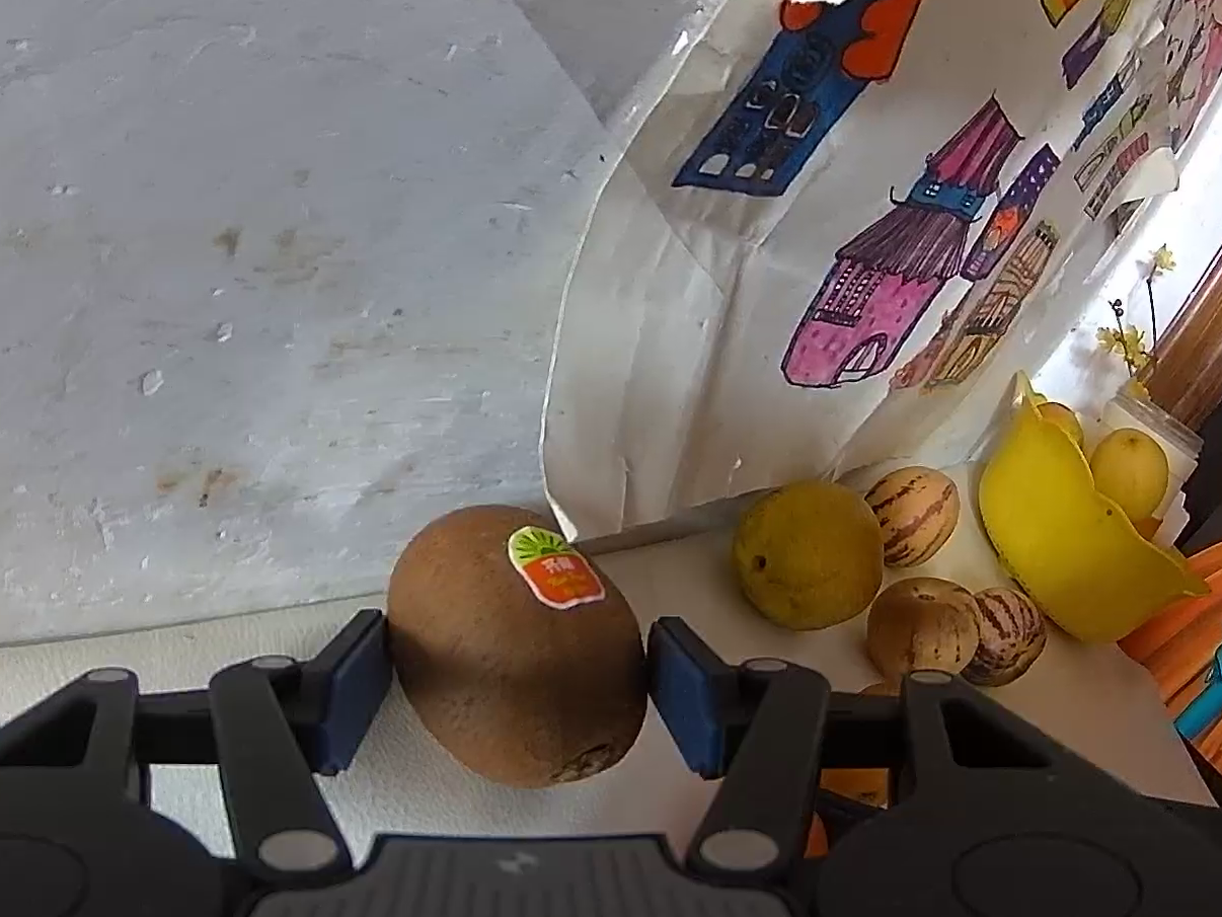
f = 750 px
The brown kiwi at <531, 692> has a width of 5.8 centimetres.
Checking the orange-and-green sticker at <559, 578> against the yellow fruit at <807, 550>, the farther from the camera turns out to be the yellow fruit.
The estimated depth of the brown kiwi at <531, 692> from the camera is 12.3 centimetres.
